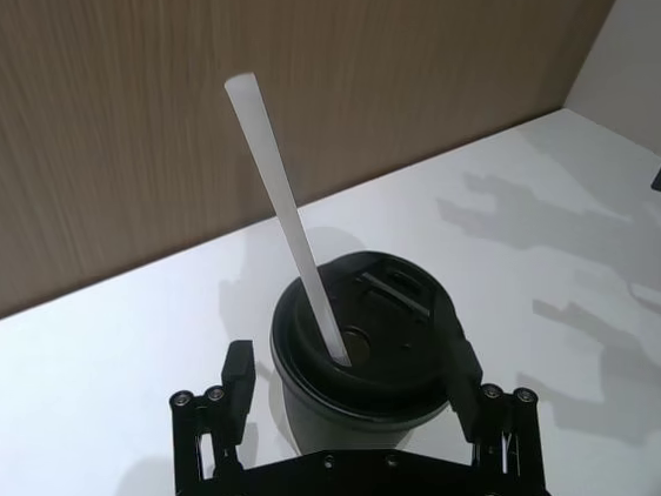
Could you estimate how far the spot at (x=113, y=159) is from the camera in cm? Spell it out. -> twenty-eight centimetres
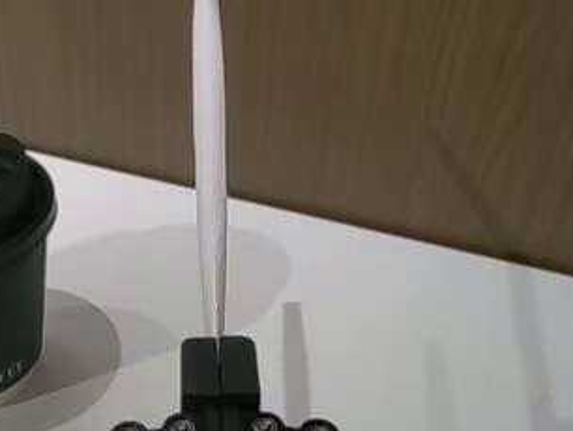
Could you estimate how far the spot at (x=474, y=280) is from the camera in cm? Spell it out. -> forty-two centimetres
